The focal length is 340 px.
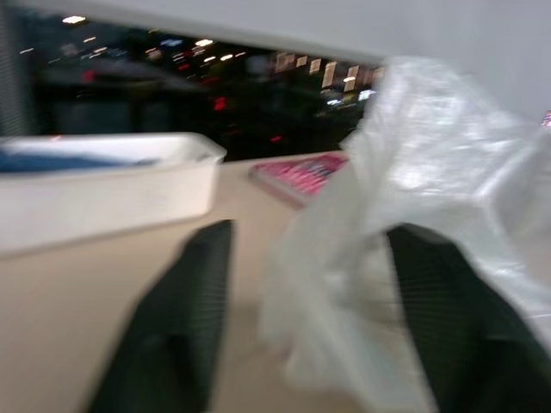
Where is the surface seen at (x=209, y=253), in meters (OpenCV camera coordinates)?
(-0.015, 0.010, 0.078)

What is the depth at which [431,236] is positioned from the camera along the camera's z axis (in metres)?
0.084

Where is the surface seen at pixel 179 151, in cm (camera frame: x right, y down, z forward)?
(-12.8, -7.5, 45.4)

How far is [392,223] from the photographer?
0.334 feet

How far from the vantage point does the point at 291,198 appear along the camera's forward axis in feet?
1.785

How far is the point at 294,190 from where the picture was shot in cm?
53.8

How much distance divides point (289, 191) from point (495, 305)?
0.481 m

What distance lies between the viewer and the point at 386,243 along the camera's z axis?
0.101 meters

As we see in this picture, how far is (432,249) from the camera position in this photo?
78mm

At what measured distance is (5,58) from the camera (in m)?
0.514

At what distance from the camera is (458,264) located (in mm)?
73

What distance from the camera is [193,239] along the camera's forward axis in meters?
0.083

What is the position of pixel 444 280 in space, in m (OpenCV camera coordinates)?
(0.037, 0.016, 0.073)
